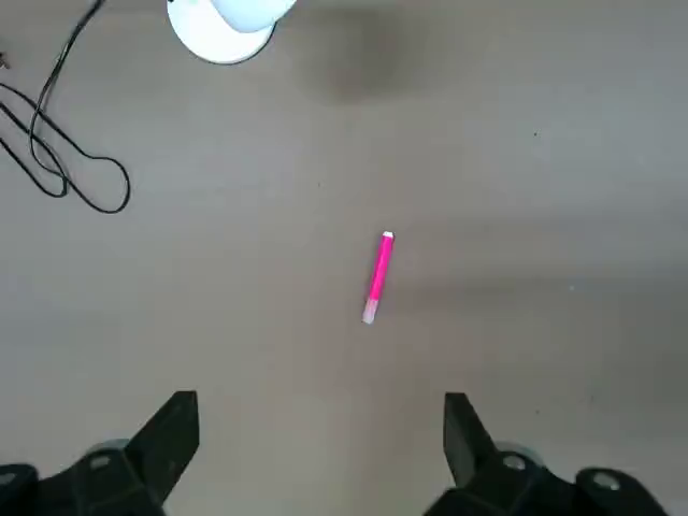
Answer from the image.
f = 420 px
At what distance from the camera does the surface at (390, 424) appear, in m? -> 0.628m
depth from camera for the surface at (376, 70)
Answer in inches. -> 21.5in
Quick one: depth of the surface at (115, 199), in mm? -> 578mm
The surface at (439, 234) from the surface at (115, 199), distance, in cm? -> 45.3cm
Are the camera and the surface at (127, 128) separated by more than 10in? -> yep
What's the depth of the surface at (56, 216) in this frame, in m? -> 0.582m
